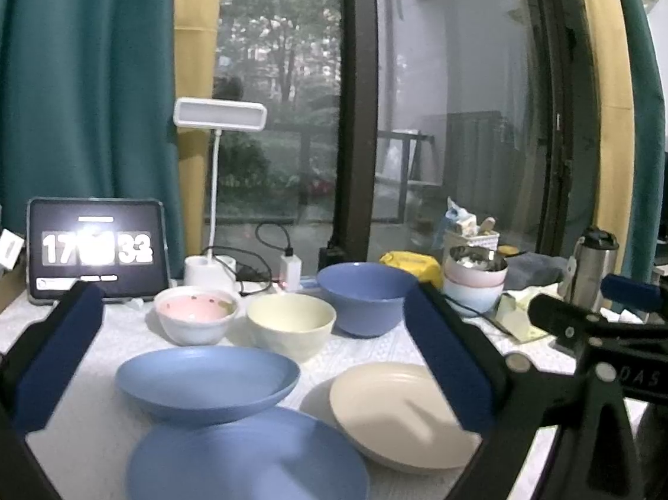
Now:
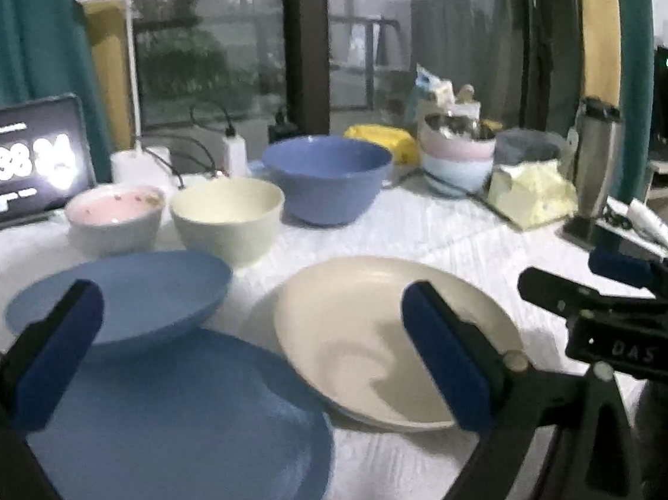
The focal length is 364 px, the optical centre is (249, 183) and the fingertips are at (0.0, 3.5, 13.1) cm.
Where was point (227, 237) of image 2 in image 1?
[290, 342]
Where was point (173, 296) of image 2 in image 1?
[247, 380]
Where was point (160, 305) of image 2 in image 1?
[238, 387]
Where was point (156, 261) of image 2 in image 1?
[230, 353]
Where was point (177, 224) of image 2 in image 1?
[250, 327]
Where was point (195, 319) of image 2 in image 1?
[273, 399]
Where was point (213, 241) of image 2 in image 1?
[279, 344]
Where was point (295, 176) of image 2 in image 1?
[343, 297]
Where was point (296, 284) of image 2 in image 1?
[343, 378]
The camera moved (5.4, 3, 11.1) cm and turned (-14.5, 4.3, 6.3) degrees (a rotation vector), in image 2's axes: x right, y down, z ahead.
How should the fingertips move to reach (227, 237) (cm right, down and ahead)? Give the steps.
Match in image 1: (290, 342)
Lens distortion: too large to triangulate
Depth ~ 33.1 cm
Right of the camera = (x - centre x) * depth / focal length = (227 - 249) * 33.1 / 364 = -2.0 cm
Down from the camera = (y - centre y) * depth / focal length = (237 - 183) * 33.1 / 364 = 4.9 cm
Offset = (right, down, depth) - fingertips = (-2.0, 4.9, 33.1) - (0.0, 3.5, 13.1) = (-2.0, 1.4, 20.0) cm
Would closing now pinch that exact spot? no
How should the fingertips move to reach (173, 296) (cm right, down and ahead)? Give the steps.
Match in image 1: (247, 380)
Lens distortion: too large to triangulate
Depth ~ 30.2 cm
Right of the camera ~ -6.7 cm
Down from the camera ~ 9.9 cm
Offset = (right, down, depth) - fingertips = (-6.7, 9.9, 30.2) - (0.0, 3.5, 13.1) = (-6.7, 6.4, 17.1) cm
Would closing now pinch that exact spot? no
